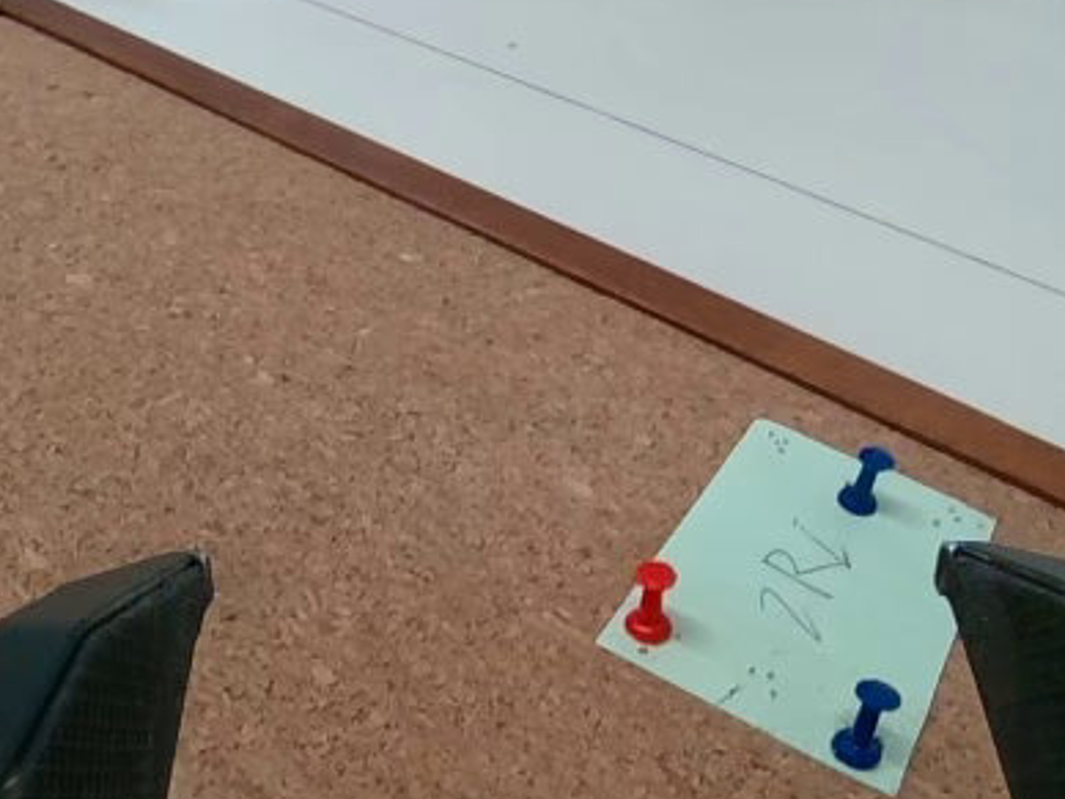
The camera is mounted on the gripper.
Question: what sideways direction should the pale mint-green paper note move in to be centred in the image horizontally?
1. right
2. left
Answer: 2.

Question: With respect to the wood-framed corkboard near (157, 514), is the pale mint-green paper note on the right or the left as seen in the photo?
1. right
2. left
Answer: 1.

Question: Quick check: is the pale mint-green paper note more than 3 inches wide?
1. Yes
2. No
Answer: 2.

